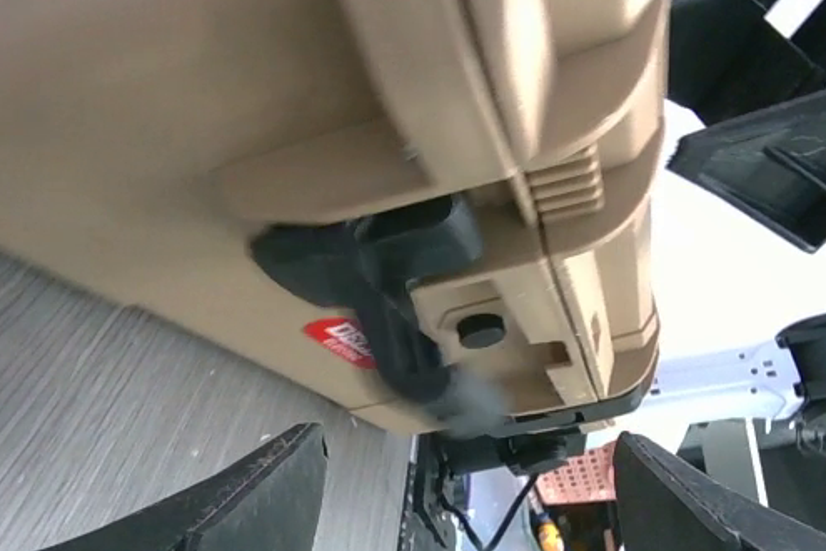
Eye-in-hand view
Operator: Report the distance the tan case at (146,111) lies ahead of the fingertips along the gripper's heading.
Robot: ~7.1 centimeters
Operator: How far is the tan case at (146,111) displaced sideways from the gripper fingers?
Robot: Left 8.2 centimeters
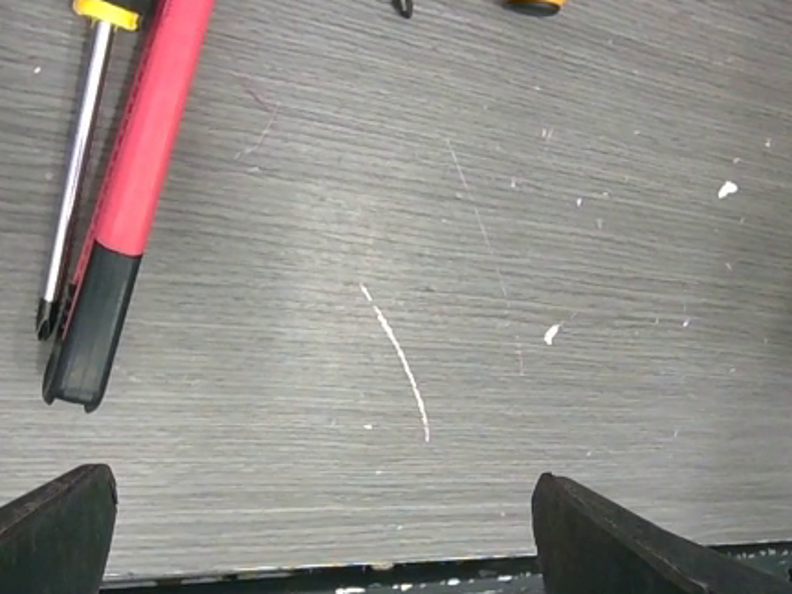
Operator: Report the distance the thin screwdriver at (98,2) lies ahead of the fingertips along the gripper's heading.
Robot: ~12.4 centimeters
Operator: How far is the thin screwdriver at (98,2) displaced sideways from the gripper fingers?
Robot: Left 6.2 centimeters
